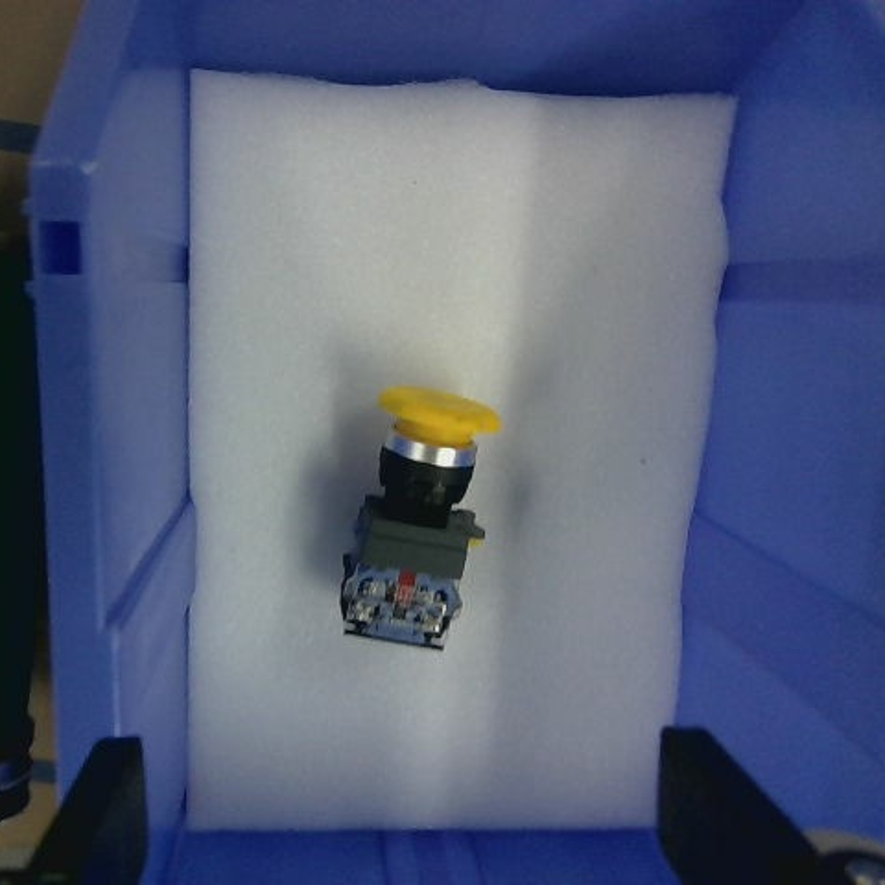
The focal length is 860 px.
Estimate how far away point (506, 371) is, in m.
0.285
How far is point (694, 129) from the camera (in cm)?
27.1
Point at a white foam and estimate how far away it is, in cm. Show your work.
Pixel: (509, 249)
Edges: (455, 825), (462, 84)
Apparent size = sqrt((462 - 455)^2 + (825 - 84)^2) = 741 px
Physical size ≈ 25.6 cm
Depth = focal length * physical size / apparent size = 860 * 25.6 / 741 = 29.7 cm
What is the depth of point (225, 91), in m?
0.265
